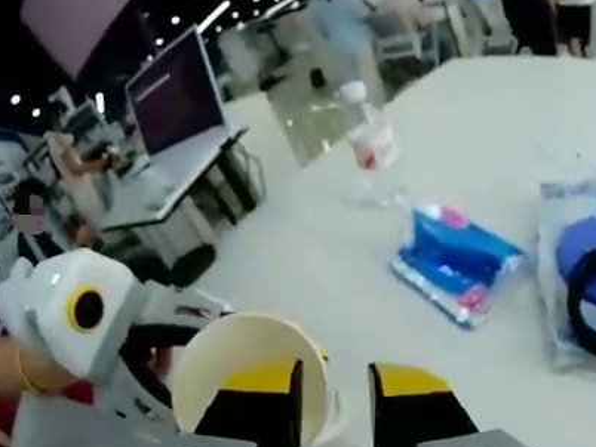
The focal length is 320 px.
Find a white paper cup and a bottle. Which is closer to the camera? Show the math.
White paper cup: pixel (249, 350), depth ~ 13.0 cm
Bottle: pixel (372, 138), depth ~ 38.4 cm
Comparison: 13.0 < 38.4
Answer: white paper cup
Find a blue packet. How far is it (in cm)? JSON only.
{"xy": [454, 261], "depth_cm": 29.9}
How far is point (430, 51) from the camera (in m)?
2.564
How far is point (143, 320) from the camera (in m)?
0.170
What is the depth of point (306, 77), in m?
4.707
